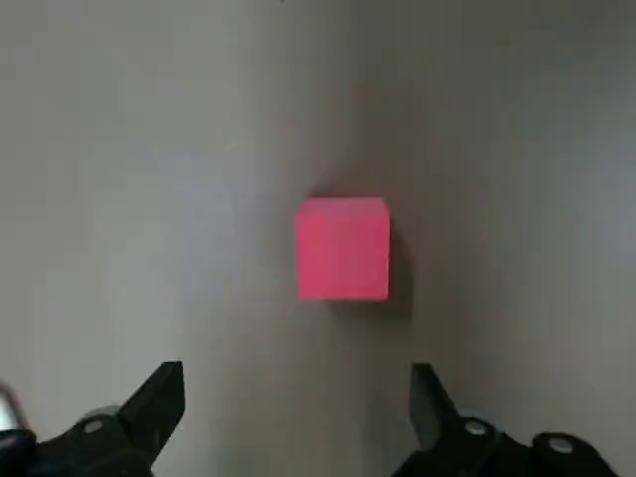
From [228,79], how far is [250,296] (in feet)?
0.566

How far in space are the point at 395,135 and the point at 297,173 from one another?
0.078m

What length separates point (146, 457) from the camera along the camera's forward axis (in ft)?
0.382

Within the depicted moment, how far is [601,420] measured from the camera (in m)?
0.338

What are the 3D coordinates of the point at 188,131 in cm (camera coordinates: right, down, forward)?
(-10.1, -8.6, 29.4)

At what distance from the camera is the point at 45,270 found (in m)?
0.339

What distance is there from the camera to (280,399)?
35.8 centimetres

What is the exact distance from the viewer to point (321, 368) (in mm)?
345

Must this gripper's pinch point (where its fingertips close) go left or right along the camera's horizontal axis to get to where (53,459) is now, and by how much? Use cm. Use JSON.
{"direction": "left", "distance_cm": 5.7}

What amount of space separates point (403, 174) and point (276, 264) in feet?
0.409

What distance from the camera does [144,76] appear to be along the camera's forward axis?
0.285m

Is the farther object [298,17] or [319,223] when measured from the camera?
[298,17]

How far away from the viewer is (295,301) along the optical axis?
0.328m

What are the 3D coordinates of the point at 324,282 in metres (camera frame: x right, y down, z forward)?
(0.003, 0.025, 0.253)

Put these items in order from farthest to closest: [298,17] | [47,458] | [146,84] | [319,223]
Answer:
[146,84], [298,17], [319,223], [47,458]

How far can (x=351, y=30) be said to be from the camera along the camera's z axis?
26.6 centimetres

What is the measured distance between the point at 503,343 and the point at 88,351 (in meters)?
0.374

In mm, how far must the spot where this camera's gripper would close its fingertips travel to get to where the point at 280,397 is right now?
223

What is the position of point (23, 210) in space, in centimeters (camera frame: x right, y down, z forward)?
(-25.1, -2.9, 32.4)

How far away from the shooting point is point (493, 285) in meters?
0.311

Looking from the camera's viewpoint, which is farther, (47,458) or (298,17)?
(298,17)

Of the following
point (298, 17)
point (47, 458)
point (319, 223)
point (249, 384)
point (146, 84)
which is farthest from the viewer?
point (249, 384)

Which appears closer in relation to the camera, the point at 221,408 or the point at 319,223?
the point at 319,223

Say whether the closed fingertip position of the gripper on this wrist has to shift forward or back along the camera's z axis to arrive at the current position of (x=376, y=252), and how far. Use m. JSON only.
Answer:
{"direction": "forward", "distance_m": 0.090}

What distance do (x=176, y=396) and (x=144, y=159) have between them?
0.223 m

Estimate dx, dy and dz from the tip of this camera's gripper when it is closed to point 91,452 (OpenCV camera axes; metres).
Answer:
(-0.044, -0.002, -0.068)

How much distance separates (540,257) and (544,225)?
2.7 centimetres
